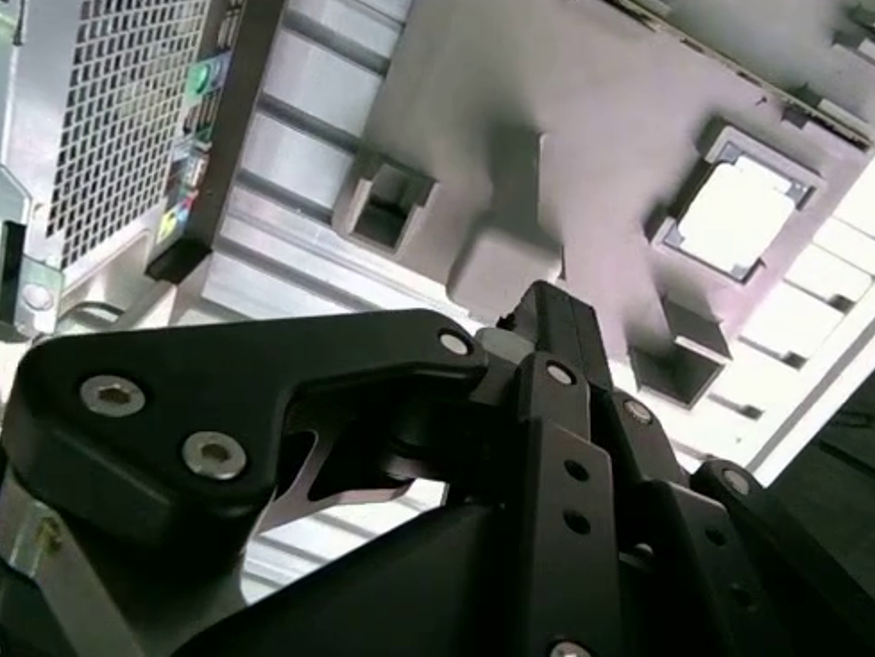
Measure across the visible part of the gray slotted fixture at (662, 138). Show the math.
True size ≈ 21.7 cm
Opposite edges: (408, 27), (831, 213)
Apparent size = √((831 - 408)² + (213 - 27)²) = 462 px
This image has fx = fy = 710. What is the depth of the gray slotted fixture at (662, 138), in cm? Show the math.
Depth = focal length · true size / apparent size = 710 · 21.7 / 462 = 33.3 cm
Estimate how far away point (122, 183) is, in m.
0.254
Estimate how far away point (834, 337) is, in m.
0.386
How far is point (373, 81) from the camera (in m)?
0.326
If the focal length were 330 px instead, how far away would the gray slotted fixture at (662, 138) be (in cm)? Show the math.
Depth = focal length · true size / apparent size = 330 · 21.7 / 462 = 15.5 cm
